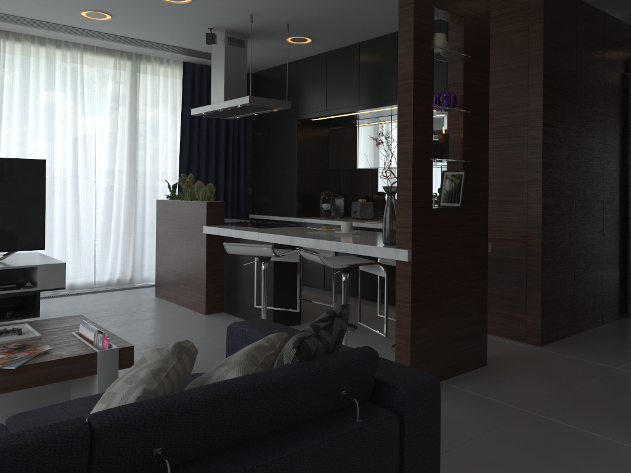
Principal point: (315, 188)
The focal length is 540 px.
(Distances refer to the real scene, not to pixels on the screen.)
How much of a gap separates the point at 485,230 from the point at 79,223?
13.7 feet

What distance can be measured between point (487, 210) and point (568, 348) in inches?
49.0

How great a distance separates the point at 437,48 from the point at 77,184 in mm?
4126

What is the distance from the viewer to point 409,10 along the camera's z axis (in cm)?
293

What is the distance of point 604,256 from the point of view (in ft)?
14.6

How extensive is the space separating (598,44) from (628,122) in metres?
0.80

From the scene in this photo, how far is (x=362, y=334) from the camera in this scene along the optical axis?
4.07 meters

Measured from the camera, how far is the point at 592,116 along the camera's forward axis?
430 centimetres

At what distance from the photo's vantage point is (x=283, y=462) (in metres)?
1.29

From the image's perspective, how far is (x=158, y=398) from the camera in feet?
3.94

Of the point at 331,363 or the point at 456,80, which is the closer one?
the point at 331,363

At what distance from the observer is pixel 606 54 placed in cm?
446

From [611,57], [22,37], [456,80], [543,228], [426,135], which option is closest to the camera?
[426,135]

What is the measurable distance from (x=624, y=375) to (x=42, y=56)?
5633mm

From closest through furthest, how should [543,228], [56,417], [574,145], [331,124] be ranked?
[56,417]
[543,228]
[574,145]
[331,124]

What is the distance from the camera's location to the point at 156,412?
3.81ft

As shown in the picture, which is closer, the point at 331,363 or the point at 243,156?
the point at 331,363

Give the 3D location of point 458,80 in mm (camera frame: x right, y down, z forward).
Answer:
(845, -634, 3224)

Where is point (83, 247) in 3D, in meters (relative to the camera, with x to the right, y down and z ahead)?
(-2.43, 0.62, 5.69)

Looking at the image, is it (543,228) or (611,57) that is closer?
(543,228)

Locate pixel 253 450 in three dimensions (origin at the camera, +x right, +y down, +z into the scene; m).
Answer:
(-0.15, 0.63, 1.31)

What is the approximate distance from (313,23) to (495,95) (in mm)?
1736

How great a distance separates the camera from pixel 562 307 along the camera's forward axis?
3989mm
